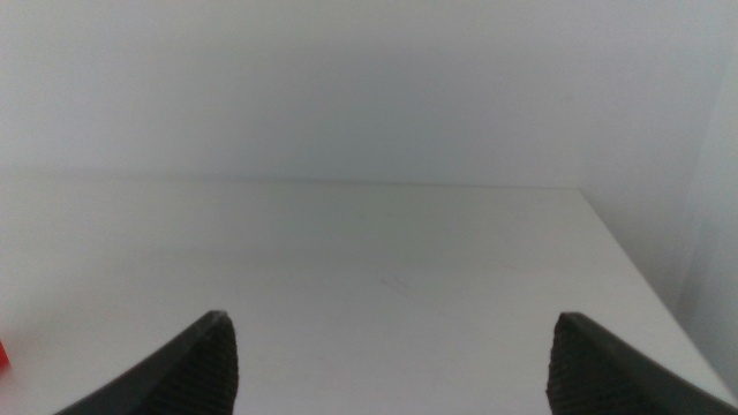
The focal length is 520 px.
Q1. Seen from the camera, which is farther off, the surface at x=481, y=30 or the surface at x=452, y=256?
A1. The surface at x=481, y=30, I'd say.

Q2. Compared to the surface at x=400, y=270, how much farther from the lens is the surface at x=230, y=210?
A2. Around 0.085 metres, I think.

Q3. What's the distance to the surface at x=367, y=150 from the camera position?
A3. Estimated at 0.647 metres.

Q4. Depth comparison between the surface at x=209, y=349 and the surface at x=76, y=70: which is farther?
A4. The surface at x=76, y=70, I'd say.

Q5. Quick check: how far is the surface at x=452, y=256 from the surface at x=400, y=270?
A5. About 0.057 metres.

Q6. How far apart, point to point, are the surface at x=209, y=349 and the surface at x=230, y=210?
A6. roughly 0.479 metres

